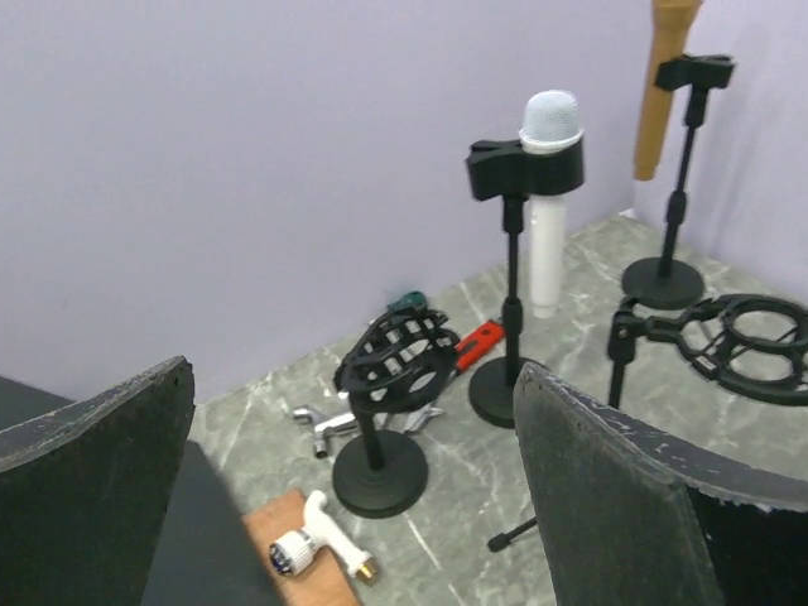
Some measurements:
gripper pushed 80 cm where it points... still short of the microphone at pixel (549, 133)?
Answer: no
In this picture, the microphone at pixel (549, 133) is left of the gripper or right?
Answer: right
